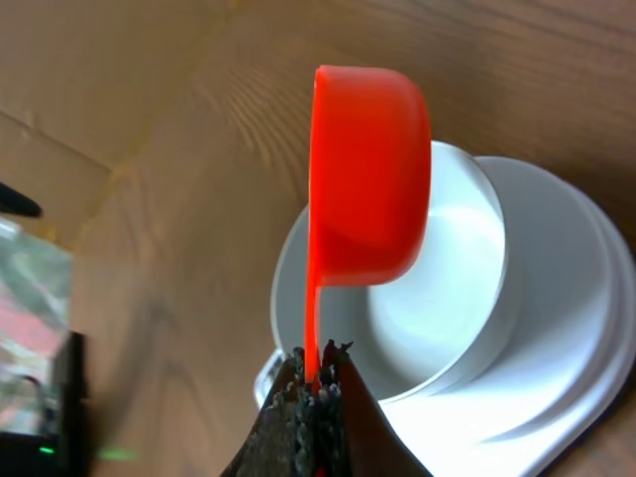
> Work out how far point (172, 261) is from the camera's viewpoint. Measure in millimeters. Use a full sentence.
The depth of point (172, 261) is 523 millimeters.
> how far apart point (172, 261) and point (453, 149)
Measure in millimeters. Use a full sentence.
Taking depth into account, point (172, 261) and point (453, 149) are 424 millimeters apart.
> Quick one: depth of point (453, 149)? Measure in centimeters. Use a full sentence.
Seen from the camera, point (453, 149) lies at a depth of 17.5 centimeters.
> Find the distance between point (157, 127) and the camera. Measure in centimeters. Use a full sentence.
Point (157, 127) has a depth from the camera of 82.0 centimeters.
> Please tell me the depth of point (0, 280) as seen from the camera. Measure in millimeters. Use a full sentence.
From the lens, point (0, 280) is about 899 millimeters away.
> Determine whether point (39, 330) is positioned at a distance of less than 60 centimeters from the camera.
No
